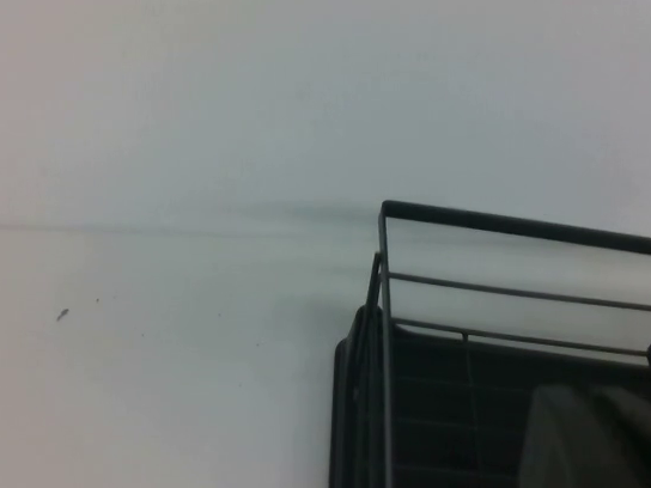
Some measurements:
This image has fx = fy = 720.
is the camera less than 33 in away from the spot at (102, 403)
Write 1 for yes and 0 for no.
1
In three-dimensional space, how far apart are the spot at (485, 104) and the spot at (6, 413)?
14.4 in.
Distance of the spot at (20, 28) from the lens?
17.2 in.
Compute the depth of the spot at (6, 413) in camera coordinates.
16.4 in.
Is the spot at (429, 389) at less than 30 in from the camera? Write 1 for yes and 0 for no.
1
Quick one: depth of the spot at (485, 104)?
20.1 in.
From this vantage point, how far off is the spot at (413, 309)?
20.5 in.
